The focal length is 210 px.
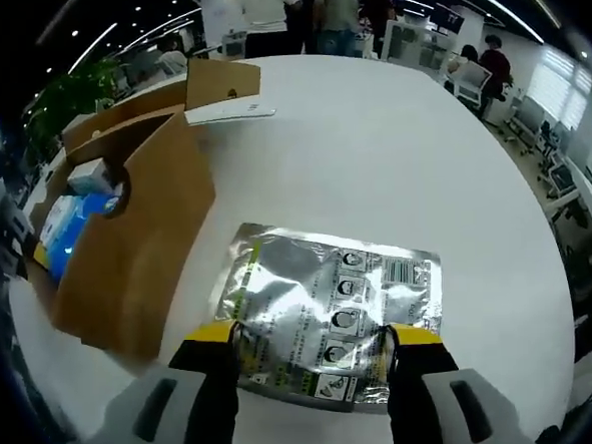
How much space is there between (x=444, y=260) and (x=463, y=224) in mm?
52

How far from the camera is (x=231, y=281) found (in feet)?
0.464

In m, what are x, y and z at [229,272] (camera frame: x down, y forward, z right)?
(0.036, 0.146, -0.048)

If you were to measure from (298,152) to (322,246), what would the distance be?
0.118 meters

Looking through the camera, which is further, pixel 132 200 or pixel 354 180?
pixel 354 180

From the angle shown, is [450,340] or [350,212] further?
[350,212]

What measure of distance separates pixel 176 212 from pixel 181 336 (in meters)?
0.088

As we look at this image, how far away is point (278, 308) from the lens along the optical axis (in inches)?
5.05

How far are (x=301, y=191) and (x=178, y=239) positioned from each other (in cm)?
11.0

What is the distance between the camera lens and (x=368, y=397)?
8.8 centimetres

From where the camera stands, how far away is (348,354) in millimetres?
107

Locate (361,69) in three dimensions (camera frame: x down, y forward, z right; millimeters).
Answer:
(-450, 480, 184)

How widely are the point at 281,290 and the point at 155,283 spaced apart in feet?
0.289

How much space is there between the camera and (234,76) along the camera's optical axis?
17.0 cm

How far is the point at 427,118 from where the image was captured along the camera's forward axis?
280 millimetres

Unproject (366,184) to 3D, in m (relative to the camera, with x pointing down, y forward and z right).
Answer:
(-0.035, 0.189, 0.065)

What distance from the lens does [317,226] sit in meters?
0.165

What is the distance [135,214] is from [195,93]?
0.315 feet

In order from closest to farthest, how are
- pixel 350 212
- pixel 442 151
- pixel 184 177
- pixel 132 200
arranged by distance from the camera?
pixel 132 200 → pixel 184 177 → pixel 350 212 → pixel 442 151

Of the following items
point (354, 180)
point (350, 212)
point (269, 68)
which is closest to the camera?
point (350, 212)

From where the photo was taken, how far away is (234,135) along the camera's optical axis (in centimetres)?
25.8

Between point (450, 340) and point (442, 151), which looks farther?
point (442, 151)

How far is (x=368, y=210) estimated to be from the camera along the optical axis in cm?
17.0
